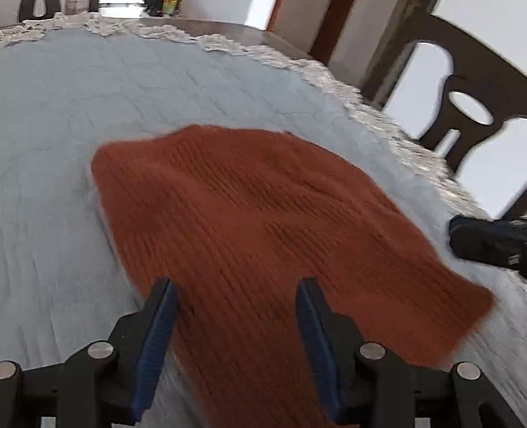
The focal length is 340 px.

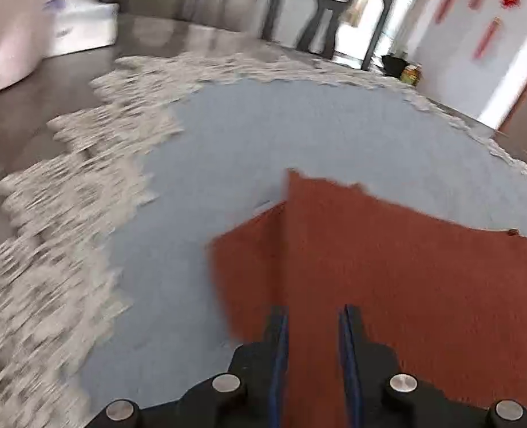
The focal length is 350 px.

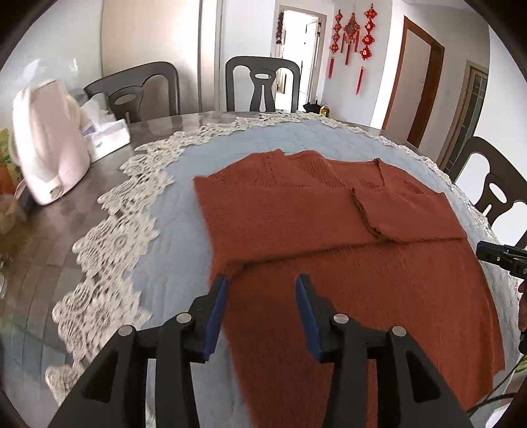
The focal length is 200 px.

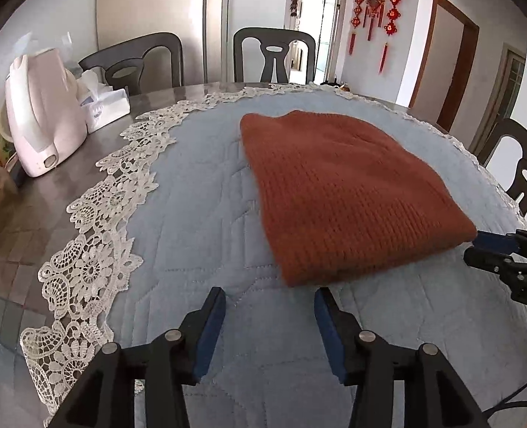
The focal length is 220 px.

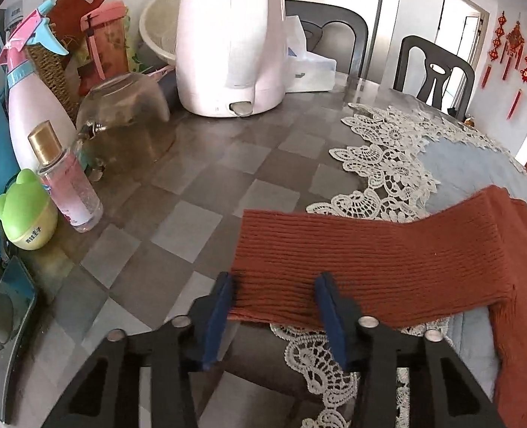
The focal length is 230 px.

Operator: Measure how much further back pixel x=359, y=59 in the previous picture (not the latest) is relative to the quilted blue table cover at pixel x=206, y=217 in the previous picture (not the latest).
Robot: My estimate is 2123 millimeters.
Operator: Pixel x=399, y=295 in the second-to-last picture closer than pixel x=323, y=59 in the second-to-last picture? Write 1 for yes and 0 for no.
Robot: 1
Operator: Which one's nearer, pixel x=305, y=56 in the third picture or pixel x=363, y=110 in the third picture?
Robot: It's pixel x=363, y=110 in the third picture.
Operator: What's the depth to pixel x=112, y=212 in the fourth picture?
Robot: 169 millimeters.
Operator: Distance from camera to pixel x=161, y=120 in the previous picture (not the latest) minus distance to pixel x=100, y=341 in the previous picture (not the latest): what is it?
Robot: by 207 millimeters
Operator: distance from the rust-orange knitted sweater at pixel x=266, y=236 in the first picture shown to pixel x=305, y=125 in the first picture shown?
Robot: roughly 207 millimeters
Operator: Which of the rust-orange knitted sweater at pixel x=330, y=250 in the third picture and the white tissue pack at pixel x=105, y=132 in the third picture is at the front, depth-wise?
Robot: The closer one is the rust-orange knitted sweater.
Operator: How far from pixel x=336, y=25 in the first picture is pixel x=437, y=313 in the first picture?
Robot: Somewhere around 3035 millimeters.
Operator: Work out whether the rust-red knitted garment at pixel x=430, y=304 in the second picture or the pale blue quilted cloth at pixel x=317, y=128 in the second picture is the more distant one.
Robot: The pale blue quilted cloth is further.
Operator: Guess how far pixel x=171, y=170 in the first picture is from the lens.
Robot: Pixel x=171, y=170 in the first picture sits about 180 millimeters away.
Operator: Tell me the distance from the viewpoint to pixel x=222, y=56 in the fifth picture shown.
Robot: I'd say 176 millimeters.
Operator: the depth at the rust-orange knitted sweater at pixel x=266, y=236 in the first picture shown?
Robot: Depth: 160 millimeters.
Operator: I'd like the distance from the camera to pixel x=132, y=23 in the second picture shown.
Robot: Its depth is about 470 millimeters.
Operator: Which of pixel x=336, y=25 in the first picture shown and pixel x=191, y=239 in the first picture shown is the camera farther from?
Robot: Pixel x=336, y=25 in the first picture shown is deeper.
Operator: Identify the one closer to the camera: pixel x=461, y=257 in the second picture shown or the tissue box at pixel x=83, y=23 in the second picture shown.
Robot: Pixel x=461, y=257 in the second picture shown is closer to the camera.
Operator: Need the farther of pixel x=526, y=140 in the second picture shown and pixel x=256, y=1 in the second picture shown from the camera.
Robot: Pixel x=526, y=140 in the second picture shown is the more distant one.
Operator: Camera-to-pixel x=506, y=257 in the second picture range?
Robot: I'd say 257 millimeters.
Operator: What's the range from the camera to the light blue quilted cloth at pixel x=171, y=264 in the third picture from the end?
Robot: Roughly 154 millimeters.
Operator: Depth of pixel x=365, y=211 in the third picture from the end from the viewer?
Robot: Depth: 201 millimeters.
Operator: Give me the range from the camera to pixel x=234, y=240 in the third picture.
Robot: Close to 153 millimeters.
